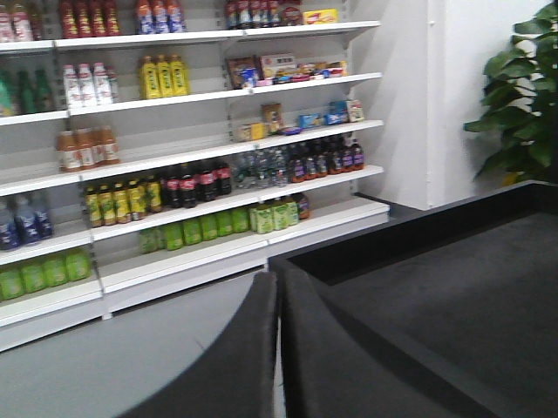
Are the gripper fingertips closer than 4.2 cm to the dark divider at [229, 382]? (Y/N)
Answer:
N
